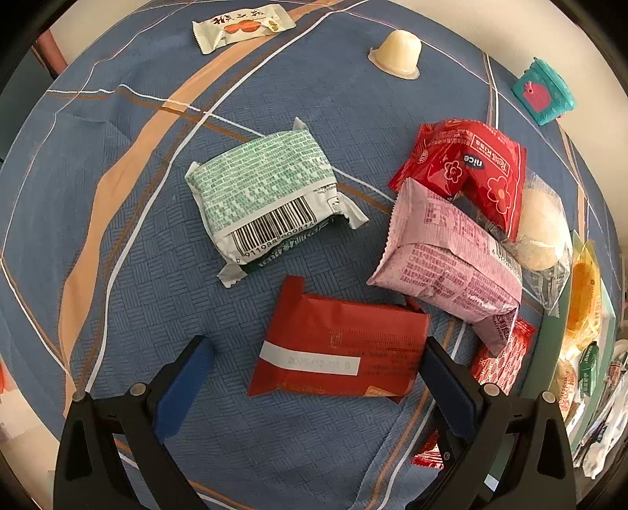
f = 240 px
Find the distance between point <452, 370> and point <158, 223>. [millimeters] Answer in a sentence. They're about 153 mm apart.
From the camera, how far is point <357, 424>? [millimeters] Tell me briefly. 109 mm or so.
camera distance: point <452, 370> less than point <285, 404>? yes
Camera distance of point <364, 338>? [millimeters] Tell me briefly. Roughly 94 mm.
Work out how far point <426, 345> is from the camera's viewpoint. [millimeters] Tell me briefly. Somewhere near 96 mm.
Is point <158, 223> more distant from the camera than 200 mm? no
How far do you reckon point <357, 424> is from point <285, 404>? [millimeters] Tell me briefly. Around 41 mm.
